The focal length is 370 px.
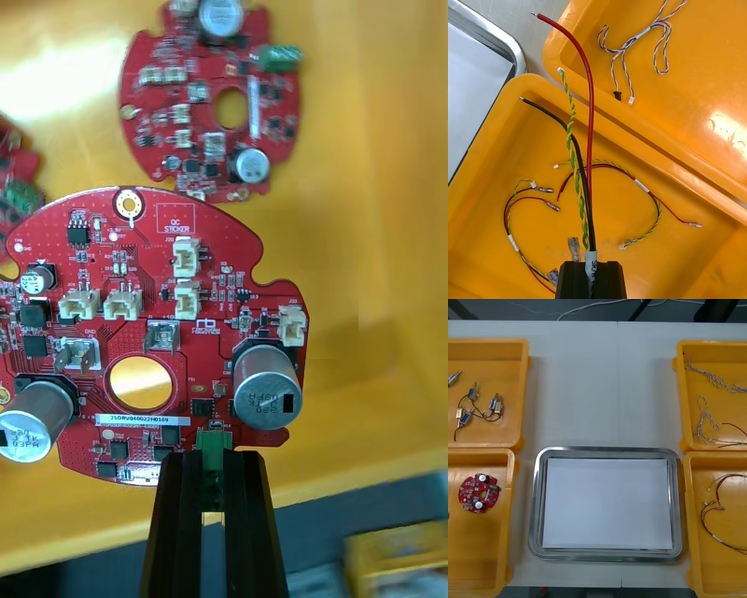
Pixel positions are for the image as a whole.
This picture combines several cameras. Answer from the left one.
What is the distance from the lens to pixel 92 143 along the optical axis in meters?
0.19

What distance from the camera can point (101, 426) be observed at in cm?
11.7

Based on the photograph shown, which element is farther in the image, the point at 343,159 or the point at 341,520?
the point at 341,520

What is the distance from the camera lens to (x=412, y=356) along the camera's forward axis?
22.8 centimetres

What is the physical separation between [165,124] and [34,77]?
0.222 ft

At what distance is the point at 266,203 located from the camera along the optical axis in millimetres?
206

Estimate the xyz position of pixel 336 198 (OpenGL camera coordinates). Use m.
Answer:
(0.069, 0.052, -0.207)

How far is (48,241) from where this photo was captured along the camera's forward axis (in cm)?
10.0

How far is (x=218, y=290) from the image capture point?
10.3 cm

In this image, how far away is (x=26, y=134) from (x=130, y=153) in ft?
0.17

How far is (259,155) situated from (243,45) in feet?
0.17

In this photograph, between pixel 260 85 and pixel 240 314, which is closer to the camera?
pixel 240 314

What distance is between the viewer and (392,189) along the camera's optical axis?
0.20 m

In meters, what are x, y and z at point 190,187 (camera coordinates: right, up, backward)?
(-0.013, 0.053, -0.189)

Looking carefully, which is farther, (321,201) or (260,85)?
(321,201)

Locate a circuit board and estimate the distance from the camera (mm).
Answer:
[158,279], 103 mm

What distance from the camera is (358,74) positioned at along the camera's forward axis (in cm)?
18.4
